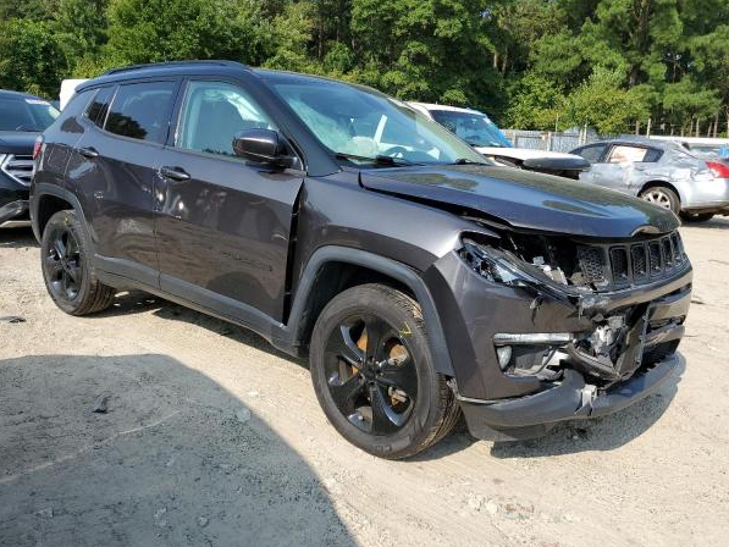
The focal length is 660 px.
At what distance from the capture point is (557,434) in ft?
11.4

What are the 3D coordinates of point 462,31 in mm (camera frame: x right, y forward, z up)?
(6087, 40950, 15111)

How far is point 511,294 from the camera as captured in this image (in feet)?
8.42

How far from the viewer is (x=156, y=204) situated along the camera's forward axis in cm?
399

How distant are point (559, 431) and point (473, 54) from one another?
43517mm

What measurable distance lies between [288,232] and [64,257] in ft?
8.38

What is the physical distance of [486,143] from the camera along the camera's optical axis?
35.9 feet

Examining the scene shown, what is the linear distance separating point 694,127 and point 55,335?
5278 centimetres

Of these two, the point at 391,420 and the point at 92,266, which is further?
the point at 92,266

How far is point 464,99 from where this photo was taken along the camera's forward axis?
42.5 m

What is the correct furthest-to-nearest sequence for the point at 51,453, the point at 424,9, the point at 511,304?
1. the point at 424,9
2. the point at 51,453
3. the point at 511,304

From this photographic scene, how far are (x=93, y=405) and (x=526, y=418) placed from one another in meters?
2.30

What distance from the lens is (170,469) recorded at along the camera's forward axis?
2957mm

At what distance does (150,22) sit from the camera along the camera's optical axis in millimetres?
28392

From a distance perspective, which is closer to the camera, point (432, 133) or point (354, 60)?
point (432, 133)

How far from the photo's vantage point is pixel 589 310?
8.67 feet

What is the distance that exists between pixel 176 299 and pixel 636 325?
8.69 ft

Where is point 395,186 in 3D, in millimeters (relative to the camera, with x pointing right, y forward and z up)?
(139, 3001, 399)

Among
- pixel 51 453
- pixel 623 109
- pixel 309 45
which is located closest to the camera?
pixel 51 453

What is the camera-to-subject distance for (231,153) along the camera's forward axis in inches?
145

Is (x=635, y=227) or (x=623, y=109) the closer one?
(x=635, y=227)

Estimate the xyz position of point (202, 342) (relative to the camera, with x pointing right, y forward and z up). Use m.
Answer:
(-1.13, 4.55, -0.48)

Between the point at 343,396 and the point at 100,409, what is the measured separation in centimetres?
134
